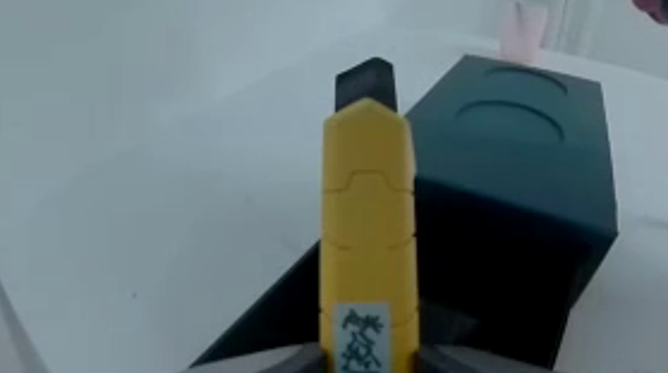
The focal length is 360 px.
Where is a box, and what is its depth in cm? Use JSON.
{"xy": [513, 192], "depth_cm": 20.6}
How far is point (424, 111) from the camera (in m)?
0.284
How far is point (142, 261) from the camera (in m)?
0.239
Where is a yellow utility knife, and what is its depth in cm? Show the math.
Position in the image: (367, 237)
Edges: (320, 343), (418, 335)
Size in the image = sqrt((418 - 320)^2 + (343 - 335)^2) = 98 px
True size: about 2.9 cm
Distance from the camera = focal length * true size / size in the image = 360 * 2.9 / 98 = 10.7 cm
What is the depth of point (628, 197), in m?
0.295
